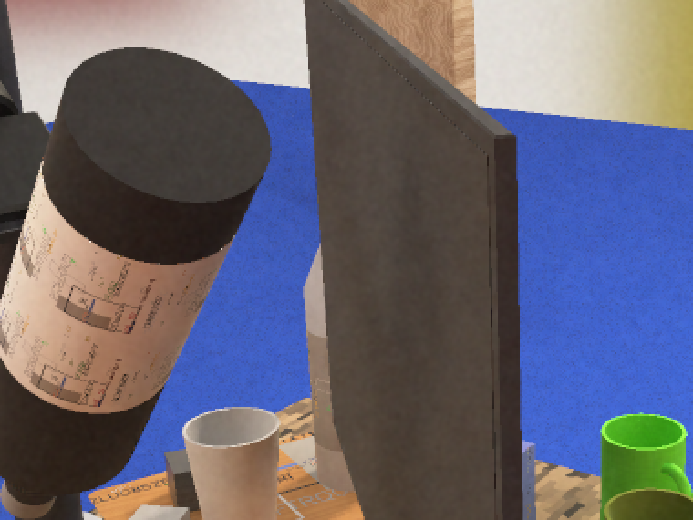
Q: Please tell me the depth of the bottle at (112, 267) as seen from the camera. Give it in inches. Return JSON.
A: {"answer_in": 22.4}
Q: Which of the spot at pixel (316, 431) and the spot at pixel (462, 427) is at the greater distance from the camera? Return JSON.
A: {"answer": "spot at pixel (316, 431)"}
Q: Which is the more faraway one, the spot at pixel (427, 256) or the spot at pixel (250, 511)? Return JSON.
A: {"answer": "spot at pixel (250, 511)"}
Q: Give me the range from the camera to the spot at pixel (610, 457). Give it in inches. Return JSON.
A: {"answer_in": 41.7}
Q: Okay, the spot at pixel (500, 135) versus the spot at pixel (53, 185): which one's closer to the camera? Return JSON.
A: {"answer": "spot at pixel (500, 135)"}
